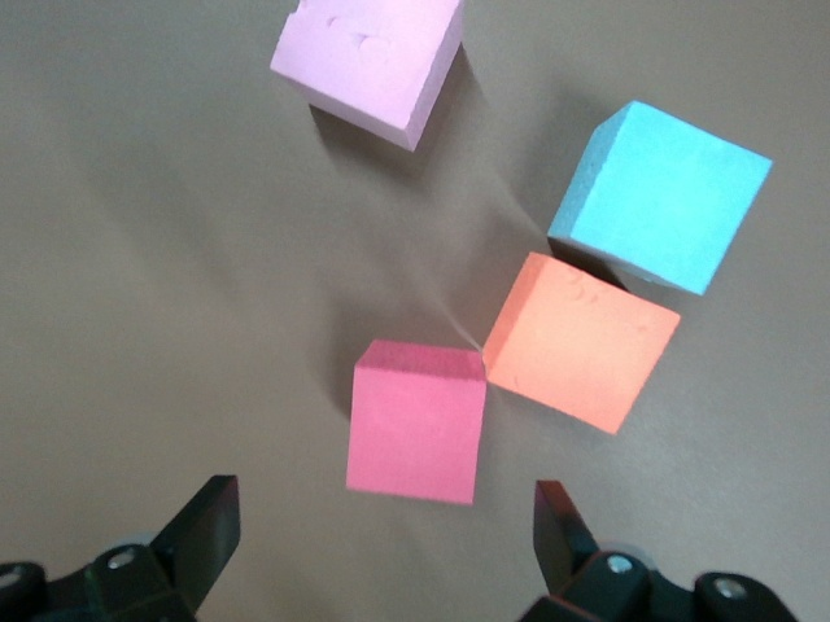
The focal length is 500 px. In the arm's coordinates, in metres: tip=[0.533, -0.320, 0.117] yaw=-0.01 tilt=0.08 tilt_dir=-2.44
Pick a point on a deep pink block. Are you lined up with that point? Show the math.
Deep pink block: pixel (419, 419)
Going straight down, the gripper lands at: (405, 434)
Error right in the picture ≈ 0.007 m
Error up in the picture ≈ 0.007 m
Picture right, in the arm's axes = (cos(yaw), sin(yaw)) = (cos(-0.01), sin(-0.01)) = (1.000, -0.010)
Picture up, in the arm's axes = (-sin(yaw), cos(yaw)) = (0.010, 1.000)
Move = error right * picture right + error up * picture up = 0.007 * (1.000, -0.010) + 0.007 * (0.010, 1.000) = (0.007, 0.007) m
Target = tip + move = (0.533, -0.320) + (0.007, 0.007) = (0.540, -0.313) m
Distance to move = sqrt(0.007^2 + 0.007^2) = 0.010 m
Lined up (within 0.02 m)? 0.010 < 0.02, so yes
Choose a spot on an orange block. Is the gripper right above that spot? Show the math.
Orange block: pixel (579, 338)
Going straight down, the gripper lands at: (405, 434)
Error right in the picture ≈ 0.076 m
Error up in the picture ≈ 0.044 m
Picture right, in the arm's axes = (cos(yaw), sin(yaw)) = (cos(-0.01), sin(-0.01)) = (1.000, -0.010)
Picture up, in the arm's axes = (-sin(yaw), cos(yaw)) = (0.010, 1.000)
Move = error right * picture right + error up * picture up = 0.076 * (1.000, -0.010) + 0.044 * (0.010, 1.000) = (0.076, 0.043) m
Target = tip + move = (0.533, -0.320) + (0.076, 0.043) = (0.609, -0.277) m
Distance to move = sqrt(0.076^2 + 0.043^2) = 0.087 m
Lined up (within 0.02 m)? 0.087 >= 0.02, so no
